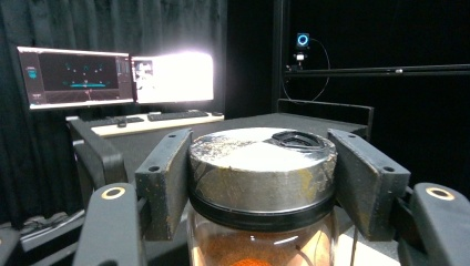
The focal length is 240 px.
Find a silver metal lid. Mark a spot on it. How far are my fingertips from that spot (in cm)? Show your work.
Where the fingertips would meet: at (255, 149), depth ~ 11.4 cm
Silver metal lid: at (263, 167), depth ~ 7.4 cm
Ahead = object depth - fingertip depth = 7.4 - 11.4 = -4.0 cm
Right of the fingertips ~ -0.1 cm
Down from the fingertips ~ 0.3 cm
Total distance = sqrt(ahead**2 + right**2 + down**2) = sqrt((-4.0)**2 + (-0.1)**2 + 0.3**2) = 4.0 cm
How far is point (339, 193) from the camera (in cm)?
9.2
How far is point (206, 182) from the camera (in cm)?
8.0
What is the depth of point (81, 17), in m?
1.624
